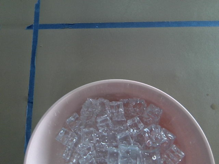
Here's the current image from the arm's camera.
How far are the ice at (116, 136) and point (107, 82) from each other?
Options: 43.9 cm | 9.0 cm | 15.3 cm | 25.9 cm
9.0 cm
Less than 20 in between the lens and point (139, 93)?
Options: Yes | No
Yes
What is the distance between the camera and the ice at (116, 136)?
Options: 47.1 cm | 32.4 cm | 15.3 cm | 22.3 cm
22.3 cm
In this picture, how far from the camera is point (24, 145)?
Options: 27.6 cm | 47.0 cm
27.6 cm
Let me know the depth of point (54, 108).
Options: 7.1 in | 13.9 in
7.1 in
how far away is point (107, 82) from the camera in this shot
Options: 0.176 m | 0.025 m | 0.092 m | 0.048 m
0.176 m
